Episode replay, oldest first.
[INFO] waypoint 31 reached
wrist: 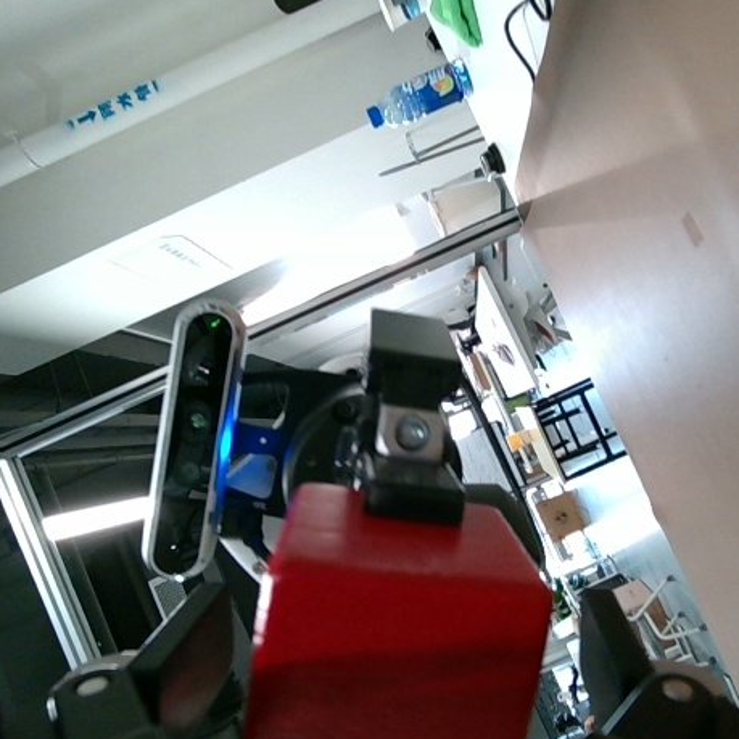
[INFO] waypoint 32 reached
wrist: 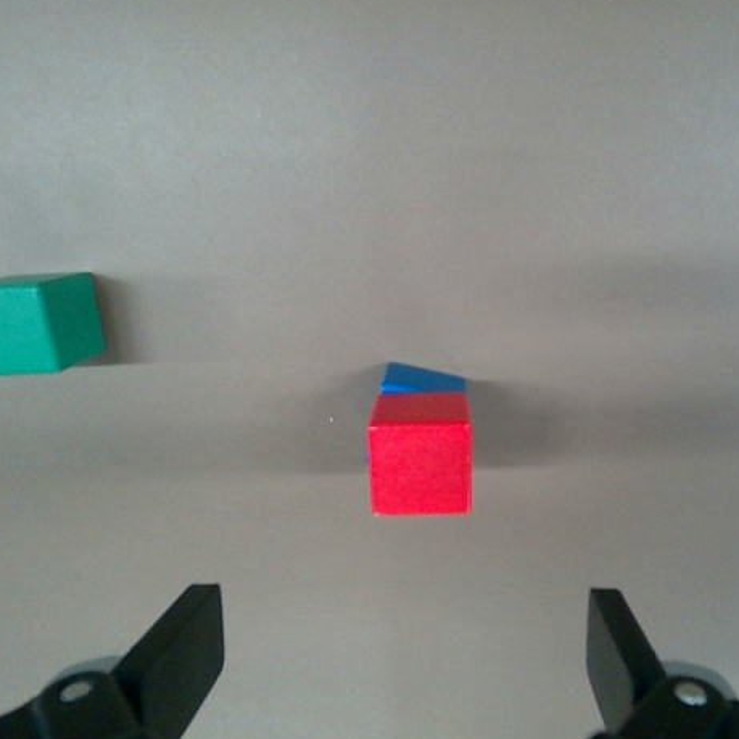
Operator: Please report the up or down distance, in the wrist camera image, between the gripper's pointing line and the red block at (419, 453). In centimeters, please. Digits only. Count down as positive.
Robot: -0.7
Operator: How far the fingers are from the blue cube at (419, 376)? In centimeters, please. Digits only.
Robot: 21.9
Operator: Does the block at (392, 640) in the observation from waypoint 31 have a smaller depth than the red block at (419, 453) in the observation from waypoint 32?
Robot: Yes.
